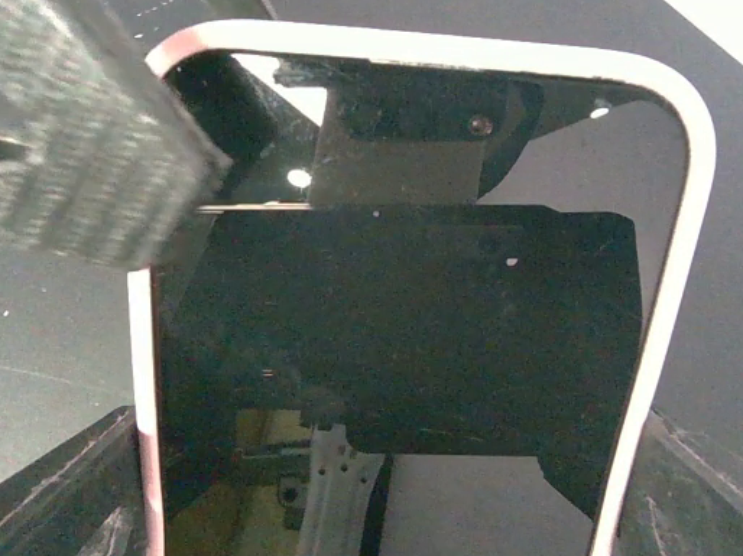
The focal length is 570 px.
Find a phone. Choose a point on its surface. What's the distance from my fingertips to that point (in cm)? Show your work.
Where the fingertips would meet: pixel (380, 432), depth ≈ 9.6 cm
Phone: pixel (435, 256), depth ≈ 8.2 cm
Forward = object depth − fingertip depth = 8.2 − 9.6 = -1.4 cm
Right of the fingertips ≈ 0.8 cm
Down from the fingertips ≈ -3.0 cm
Total distance = √(forward² + right² + down²) = √((-1.4)² + 0.8² + (-3.0)²) = 3.4 cm
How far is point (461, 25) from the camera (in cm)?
45.6
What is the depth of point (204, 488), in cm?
9.1
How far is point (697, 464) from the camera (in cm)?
7.2
